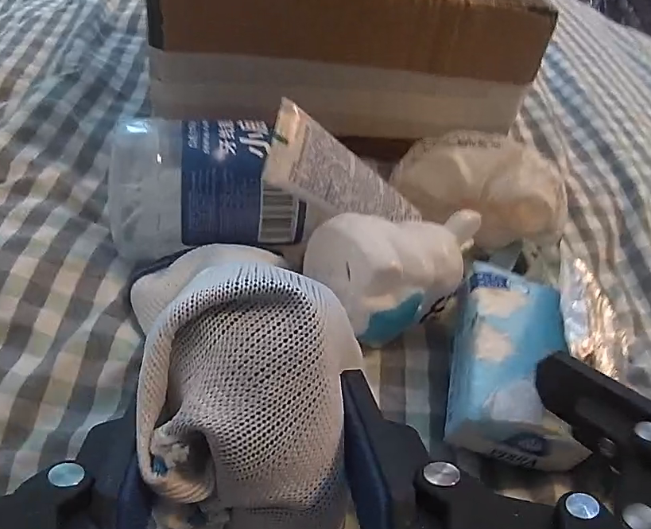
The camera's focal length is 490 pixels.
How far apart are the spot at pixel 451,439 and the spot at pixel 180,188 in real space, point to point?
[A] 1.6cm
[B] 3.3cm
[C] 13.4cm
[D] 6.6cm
C
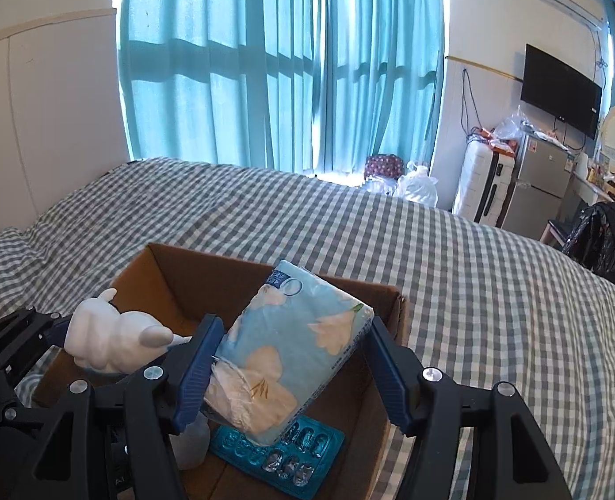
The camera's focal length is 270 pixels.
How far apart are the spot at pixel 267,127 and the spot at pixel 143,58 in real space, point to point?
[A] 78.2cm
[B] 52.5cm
A
